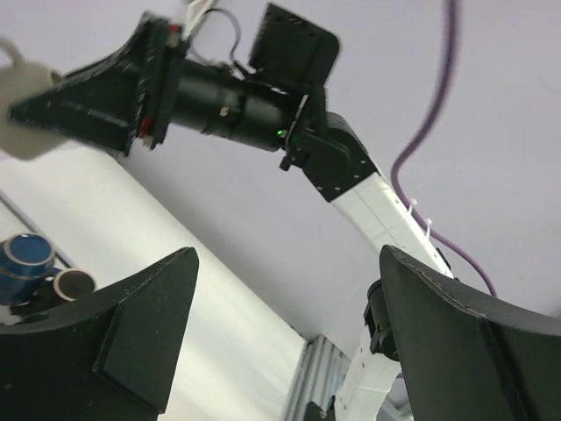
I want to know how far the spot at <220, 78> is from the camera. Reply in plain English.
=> Depth: 27.9 centimeters.
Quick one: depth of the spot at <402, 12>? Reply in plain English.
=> The spot at <402, 12> sits about 63.1 centimeters away.
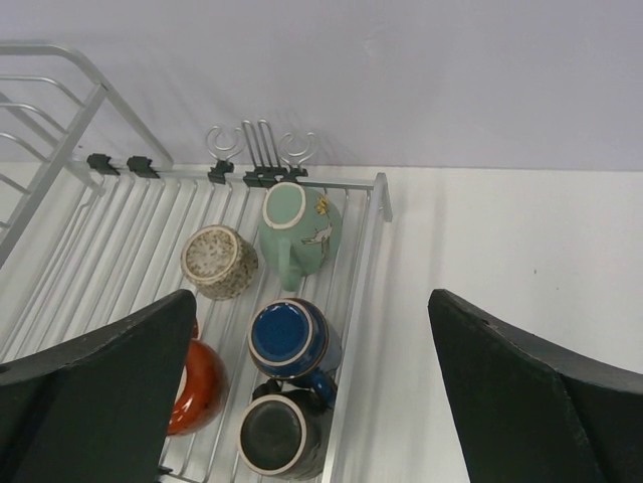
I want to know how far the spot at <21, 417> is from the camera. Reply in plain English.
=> Depth: 6.3 centimeters.
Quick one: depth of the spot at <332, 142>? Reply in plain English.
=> The spot at <332, 142> sits about 46.2 centimeters away.
